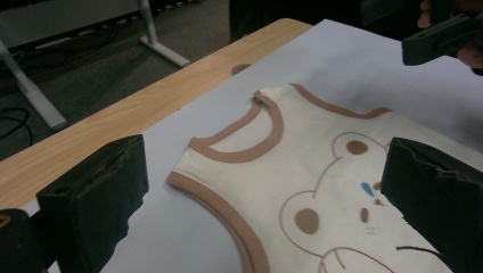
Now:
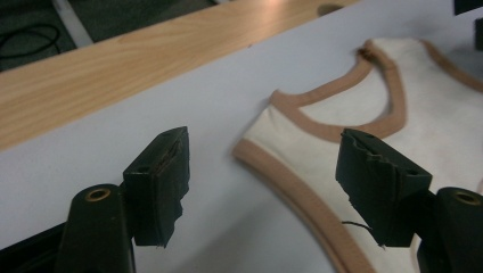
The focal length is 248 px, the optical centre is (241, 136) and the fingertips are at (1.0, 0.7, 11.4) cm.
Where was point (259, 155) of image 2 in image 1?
[183, 179]
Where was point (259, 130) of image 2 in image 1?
[181, 164]
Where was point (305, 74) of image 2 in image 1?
[216, 122]
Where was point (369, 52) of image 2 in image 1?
[258, 99]
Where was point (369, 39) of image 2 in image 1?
[257, 90]
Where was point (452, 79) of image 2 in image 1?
[316, 106]
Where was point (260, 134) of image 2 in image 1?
[182, 167]
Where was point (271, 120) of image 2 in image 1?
[190, 157]
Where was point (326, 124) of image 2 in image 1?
[227, 152]
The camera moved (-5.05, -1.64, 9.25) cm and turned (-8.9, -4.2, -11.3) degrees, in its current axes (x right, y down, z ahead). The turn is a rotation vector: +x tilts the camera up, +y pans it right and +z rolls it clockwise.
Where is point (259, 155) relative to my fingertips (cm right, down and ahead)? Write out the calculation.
In image 1: (183, 179)
Lens distortion: small
Without the rotation = (183, 179) rotated by (8.9, 4.2, 11.3) degrees = (199, 130)
Shift in x = 199 - 259 = -60 px
Pixels from centre = 199 - 241 = -42 px
Depth = (focal length * move right - pixels from centre * move ahead) / shift = (248 * (-5.05) - (-42) * 9.25) / (-60) = (-1252.4 - (-388.5)) / (-60) = -863.9 / (-60) = 14.4 cm
Right of the camera = (x - centre x) * depth / focal length = (259 - 241) * 14.4 / 248 = 1.0 cm
Down from the camera = (y - centre y) * depth / focal length = (155 - 136) * 14.4 / 248 = 1.1 cm
From the fingertips = (right, down, depth) - fingertips = (1.0, 1.1, 14.4) - (1.0, 0.7, 11.4) = (0.0, 0.4, 3.0) cm
Between the fingers? no
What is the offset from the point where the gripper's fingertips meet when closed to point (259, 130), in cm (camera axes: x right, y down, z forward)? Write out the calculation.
In image 1: (181, 164)
Lens distortion: small
Without the rotation = (181, 164) rotated by (8.9, 4.2, 11.3) degrees = (199, 115)
Shift in x = 199 - 259 = -60 px
Pixels from centre = 199 - 241 = -42 px
Depth = (focal length * move right - pixels from centre * move ahead) / shift = (248 * (-5.05) - (-42) * 9.25) / (-60) = (-1252.4 - (-388.5)) / (-60) = -863.9 / (-60) = 14.4 cm
Right of the camera = (x - centre x) * depth / focal length = (259 - 241) * 14.4 / 248 = 1.0 cm
Down from the camera = (y - centre y) * depth / focal length = (130 - 136) * 14.4 / 248 = -0.3 cm
From the fingertips = (right, down, depth) - fingertips = (1.0, -0.3, 14.4) - (1.0, 0.7, 11.4) = (0.0, -1.0, 3.0) cm
Between the fingers? no
